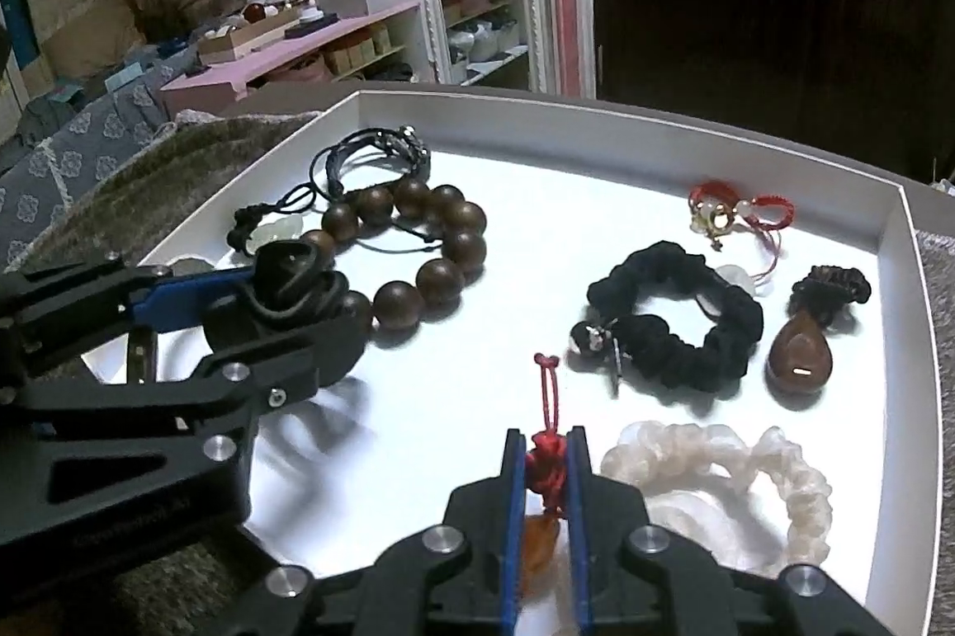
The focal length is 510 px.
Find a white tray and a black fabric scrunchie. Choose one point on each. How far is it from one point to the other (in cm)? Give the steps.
White tray: at (574, 186), depth ≈ 26.2 cm
Black fabric scrunchie: at (648, 342), depth ≈ 17.0 cm
Offset across the image ≈ 7.9 cm
Depth offset = 26.2 - 17.0 = 9.2 cm
Distance = sqrt(offset across the image^2 + depth offset^2) = sqrt(7.9^2 + 9.2^2) = 12.1 cm
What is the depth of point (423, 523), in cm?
14.2
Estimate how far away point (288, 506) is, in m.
0.146
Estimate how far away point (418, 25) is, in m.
1.446
